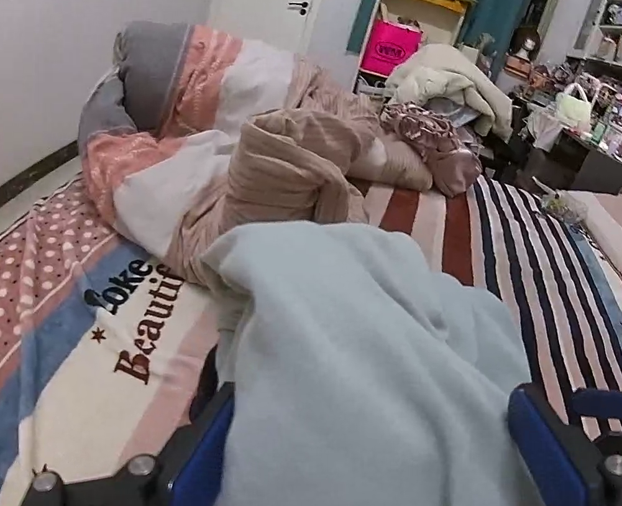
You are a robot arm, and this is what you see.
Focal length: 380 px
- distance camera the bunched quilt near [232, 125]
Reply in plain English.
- The bunched quilt near [232, 125] has a depth from the camera of 0.837 metres.
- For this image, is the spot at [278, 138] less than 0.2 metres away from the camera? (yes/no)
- no
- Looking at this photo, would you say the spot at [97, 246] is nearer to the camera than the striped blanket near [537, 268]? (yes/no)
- yes
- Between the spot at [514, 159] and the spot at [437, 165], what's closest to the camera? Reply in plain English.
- Looking at the spot at [514, 159] and the spot at [437, 165], what sits nearer the lens is the spot at [437, 165].
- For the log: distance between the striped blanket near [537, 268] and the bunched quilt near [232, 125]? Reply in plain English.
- The real-world distance between the striped blanket near [537, 268] and the bunched quilt near [232, 125] is approximately 0.843 metres.
